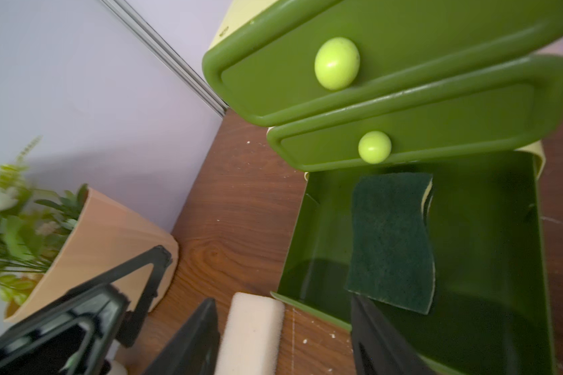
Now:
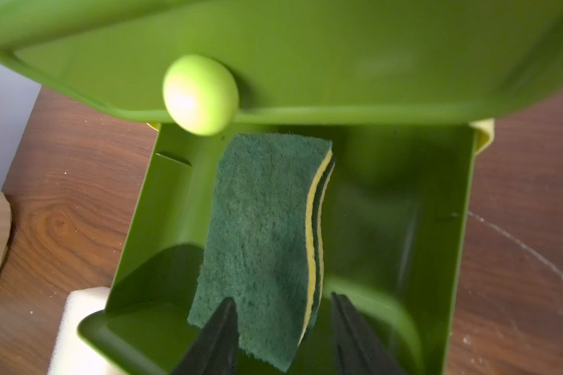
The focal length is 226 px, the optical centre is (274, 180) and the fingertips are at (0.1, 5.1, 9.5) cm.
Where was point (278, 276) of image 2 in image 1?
[409, 253]
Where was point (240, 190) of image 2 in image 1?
[372, 206]
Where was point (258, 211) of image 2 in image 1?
[387, 217]
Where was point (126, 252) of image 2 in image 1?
[288, 255]
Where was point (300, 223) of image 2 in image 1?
[419, 220]
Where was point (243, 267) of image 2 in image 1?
[382, 251]
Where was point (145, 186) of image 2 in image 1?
[299, 214]
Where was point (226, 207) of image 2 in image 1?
[364, 217]
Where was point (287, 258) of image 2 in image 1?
[414, 241]
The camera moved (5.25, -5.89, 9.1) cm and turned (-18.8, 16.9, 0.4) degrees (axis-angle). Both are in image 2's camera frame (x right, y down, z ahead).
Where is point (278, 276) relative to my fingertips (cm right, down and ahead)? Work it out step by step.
In image 1: (409, 253)
Lens distortion: small
Without the rotation = (409, 253) rotated by (18.8, -16.9, -0.4) degrees = (326, 172)
Disparity in y = 172 - 276 = -104 px
Pixels from centre = 172 - 180 = -8 px
Depth = (focal length * move down - pixels from centre * move ahead) / disparity = (226 * (-5.89) - (-8) * 9.1) / (-104) = (-1331.14 - (-72.8)) / (-104) = -1258.34 / (-104) = 12.1 cm
Right of the camera ~ 0.2 cm
Down from the camera ~ 4.8 cm
Offset = (right, down, depth) - fingertips = (0.2, 4.8, 12.1) - (0.1, 5.1, 9.5) = (0.1, -0.3, 2.6) cm
Between the fingers? no
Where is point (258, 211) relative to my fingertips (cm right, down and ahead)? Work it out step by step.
In image 1: (387, 217)
Lens distortion: small
Without the rotation = (387, 217) rotated by (18.8, -16.9, -0.4) degrees = (312, 141)
Disparity in y = 141 - 211 = -70 px
Pixels from centre = 141 - 180 = -39 px
Depth = (focal length * move down - pixels from centre * move ahead) / disparity = (226 * (-5.89) - (-39) * 9.1) / (-70) = (-1331.14 - (-354.9)) / (-70) = -976.24 / (-70) = 13.9 cm
Right of the camera = (x - centre x) * depth / focal length = (258 - 274) * 13.9 / 226 = -1.0 cm
Down from the camera = (y - centre y) * depth / focal length = (211 - 180) * 13.9 / 226 = 1.9 cm
Offset = (right, down, depth) - fingertips = (-1.0, 1.9, 13.9) - (0.1, 5.1, 9.5) = (-1.1, -3.2, 4.4) cm
Between the fingers? no
